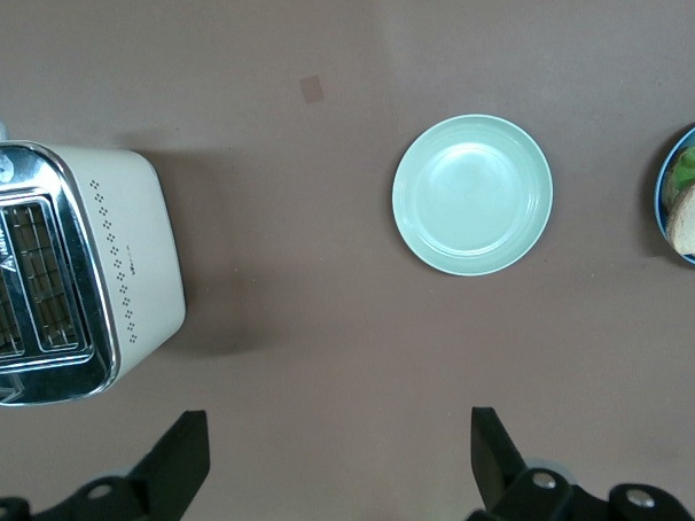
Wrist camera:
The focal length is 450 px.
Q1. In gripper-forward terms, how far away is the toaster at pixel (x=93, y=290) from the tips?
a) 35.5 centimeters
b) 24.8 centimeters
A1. b) 24.8 centimeters

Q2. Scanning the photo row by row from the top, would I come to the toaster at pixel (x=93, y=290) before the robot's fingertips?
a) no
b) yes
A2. b) yes

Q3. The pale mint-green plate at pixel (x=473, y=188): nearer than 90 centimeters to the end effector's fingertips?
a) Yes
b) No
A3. a) Yes

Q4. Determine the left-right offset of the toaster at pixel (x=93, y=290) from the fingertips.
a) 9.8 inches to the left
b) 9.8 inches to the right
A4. a) 9.8 inches to the left

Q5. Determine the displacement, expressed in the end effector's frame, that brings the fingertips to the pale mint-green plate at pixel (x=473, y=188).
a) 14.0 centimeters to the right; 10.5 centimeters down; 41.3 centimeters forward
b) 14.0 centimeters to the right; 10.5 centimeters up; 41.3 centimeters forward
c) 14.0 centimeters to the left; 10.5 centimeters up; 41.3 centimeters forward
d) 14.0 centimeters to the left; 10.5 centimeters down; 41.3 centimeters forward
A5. b) 14.0 centimeters to the right; 10.5 centimeters up; 41.3 centimeters forward

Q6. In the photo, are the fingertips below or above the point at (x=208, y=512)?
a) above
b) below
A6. a) above

